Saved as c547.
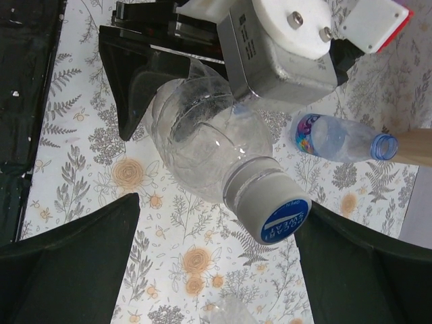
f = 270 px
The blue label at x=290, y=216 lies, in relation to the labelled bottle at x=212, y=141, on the right side of it in the image.
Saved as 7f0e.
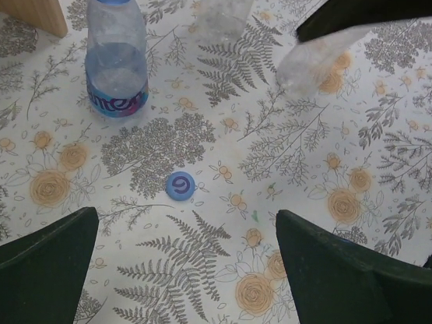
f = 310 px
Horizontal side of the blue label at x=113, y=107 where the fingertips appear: right
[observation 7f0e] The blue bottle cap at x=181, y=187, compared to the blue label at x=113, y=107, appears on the right side in the image.
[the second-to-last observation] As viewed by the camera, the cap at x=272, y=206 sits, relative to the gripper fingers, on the right.
